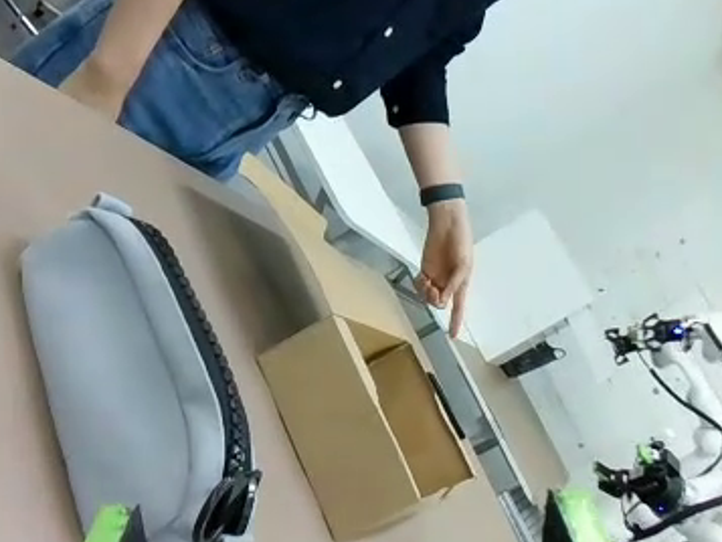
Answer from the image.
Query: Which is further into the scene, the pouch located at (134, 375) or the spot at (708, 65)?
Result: The spot at (708, 65) is deeper.
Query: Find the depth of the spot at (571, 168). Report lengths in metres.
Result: Somewhere near 3.714 metres.
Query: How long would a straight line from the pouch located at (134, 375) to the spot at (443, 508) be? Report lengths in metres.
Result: Estimated: 0.642 metres.
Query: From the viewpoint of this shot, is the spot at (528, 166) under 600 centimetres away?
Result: Yes.
